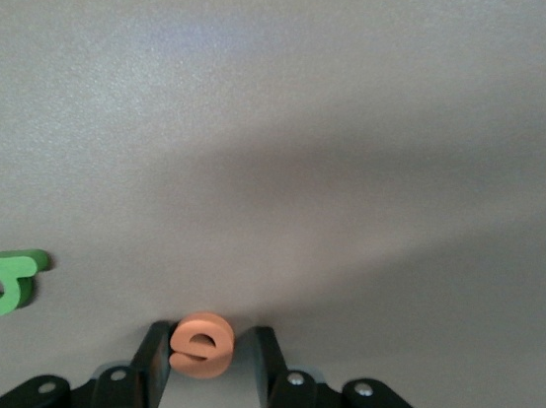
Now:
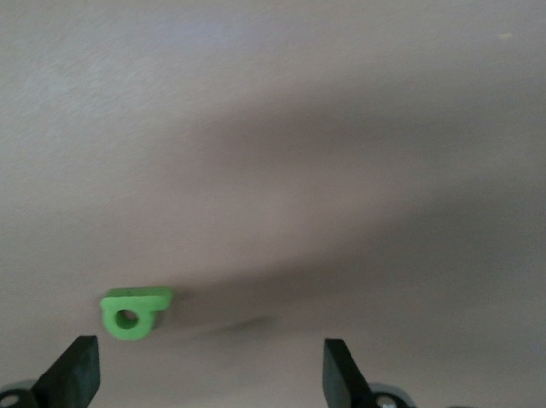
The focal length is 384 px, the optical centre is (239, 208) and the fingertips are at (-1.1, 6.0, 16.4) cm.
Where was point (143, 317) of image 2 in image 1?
[9, 285]
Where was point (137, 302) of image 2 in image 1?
[1, 265]
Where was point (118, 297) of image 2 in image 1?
out of view
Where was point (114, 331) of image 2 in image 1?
out of view
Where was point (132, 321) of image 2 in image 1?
out of view
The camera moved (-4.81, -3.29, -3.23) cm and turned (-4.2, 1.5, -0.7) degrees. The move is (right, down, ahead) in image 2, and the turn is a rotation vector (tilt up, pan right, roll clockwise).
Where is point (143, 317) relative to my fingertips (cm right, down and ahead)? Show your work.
In image 1: (9, 285)
Lens distortion: small
Without the rotation = (9, 285) rotated by (4.2, -1.5, 0.7) degrees = (-3, 254)
Disparity in x = -3 - 143 = -146 px
Pixels from centre = -3 - 239 = -242 px
Depth = (focal length × move right - pixels from centre × move ahead) / disparity = (384 × (-4.81) - (-242) × (-3.23)) / (-146) = (-1847.04 - 781.66) / (-146) = -2628.7 / (-146) = 18.0 cm
Right of the camera = (x - centre x) × depth / focal length = (143 - 239) × 18.0 / 384 = -4.5 cm
Down from the camera = (y - centre y) × depth / focal length = (317 - 208) × 18.0 / 384 = 5.1 cm
Offset = (right, down, depth) - fingertips = (-4.5, 5.1, 18.0) - (-1.1, 6.0, 16.4) = (-3.4, -0.9, 1.6) cm
Between the fingers? no
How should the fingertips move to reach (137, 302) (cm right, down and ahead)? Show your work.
In image 1: (1, 265)
Lens distortion: small
Without the rotation = (1, 265) rotated by (4.2, -1.5, 0.7) degrees = (-12, 234)
Disparity in x = -12 - 137 = -149 px
Pixels from centre = -12 - 239 = -251 px
Depth = (focal length × move right - pixels from centre × move ahead) / disparity = (384 × (-4.81) - (-251) × (-3.23)) / (-149) = (-1847.04 - 810.73) / (-149) = -2657.77 / (-149) = 17.8 cm
Right of the camera = (x - centre x) × depth / focal length = (137 - 239) × 17.8 / 384 = -4.7 cm
Down from the camera = (y - centre y) × depth / focal length = (302 - 208) × 17.8 / 384 = 4.4 cm
Offset = (right, down, depth) - fingertips = (-4.7, 4.4, 17.8) - (-1.1, 6.0, 16.4) = (-3.6, -1.6, 1.4) cm
Between the fingers? no
